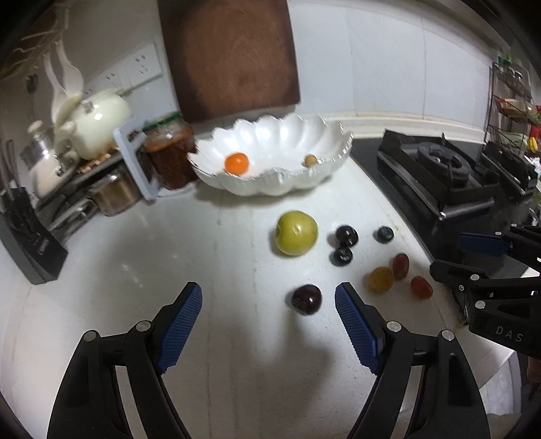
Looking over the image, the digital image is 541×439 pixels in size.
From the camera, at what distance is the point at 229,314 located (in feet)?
0.635

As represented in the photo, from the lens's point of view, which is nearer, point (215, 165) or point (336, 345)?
point (336, 345)

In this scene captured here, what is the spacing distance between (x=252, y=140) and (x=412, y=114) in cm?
48.8

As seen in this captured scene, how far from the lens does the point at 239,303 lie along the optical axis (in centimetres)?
20.2

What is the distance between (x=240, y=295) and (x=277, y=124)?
0.389 metres

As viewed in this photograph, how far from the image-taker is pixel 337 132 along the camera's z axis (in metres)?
0.346

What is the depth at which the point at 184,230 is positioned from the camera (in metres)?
0.297

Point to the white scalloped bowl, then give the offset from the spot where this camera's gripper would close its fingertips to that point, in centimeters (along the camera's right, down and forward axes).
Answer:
[270,182], offset (0.4, -9.1, 12.0)

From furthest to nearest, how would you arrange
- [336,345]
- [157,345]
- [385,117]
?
1. [385,117]
2. [336,345]
3. [157,345]

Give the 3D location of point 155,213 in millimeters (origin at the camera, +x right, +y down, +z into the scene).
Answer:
(-208, -27, 345)

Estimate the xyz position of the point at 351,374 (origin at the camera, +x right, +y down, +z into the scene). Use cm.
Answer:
(7.0, 12.3, 13.2)

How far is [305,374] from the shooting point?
0.141m

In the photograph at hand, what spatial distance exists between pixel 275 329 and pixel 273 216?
0.516 ft

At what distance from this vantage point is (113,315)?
20.0cm

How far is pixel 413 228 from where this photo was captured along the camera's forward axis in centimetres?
22.6

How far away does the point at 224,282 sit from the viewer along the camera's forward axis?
222 mm

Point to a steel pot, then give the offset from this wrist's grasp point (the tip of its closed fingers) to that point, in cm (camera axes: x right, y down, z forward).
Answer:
[116, 194], offset (-31.2, -10.6, 21.3)

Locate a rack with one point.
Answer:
(84, 176)

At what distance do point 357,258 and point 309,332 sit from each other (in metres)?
0.100

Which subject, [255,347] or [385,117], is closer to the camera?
[255,347]
